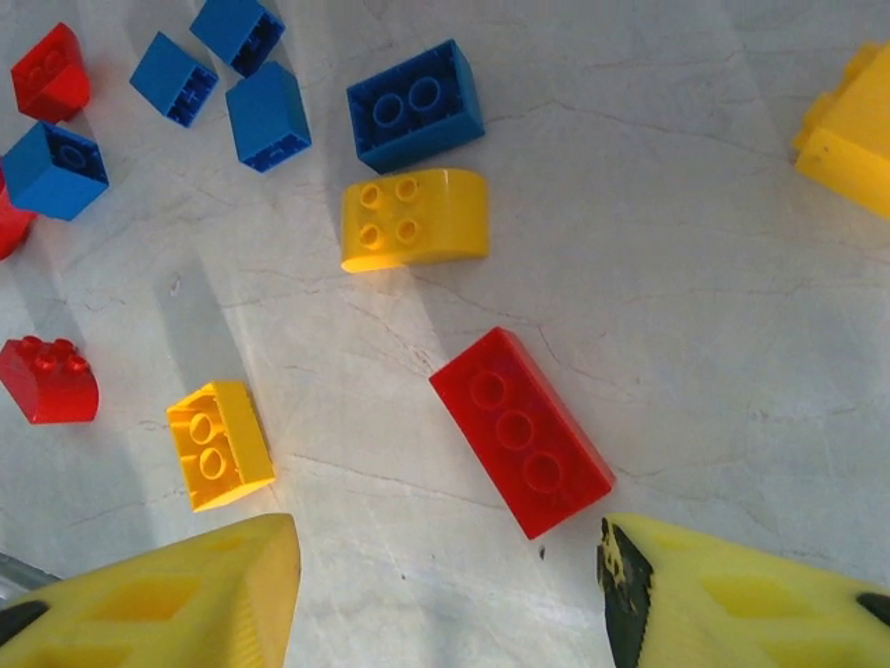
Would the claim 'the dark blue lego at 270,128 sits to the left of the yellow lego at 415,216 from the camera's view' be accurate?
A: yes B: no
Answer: A
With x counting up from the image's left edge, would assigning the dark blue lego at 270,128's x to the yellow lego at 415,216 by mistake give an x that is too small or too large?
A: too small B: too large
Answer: A
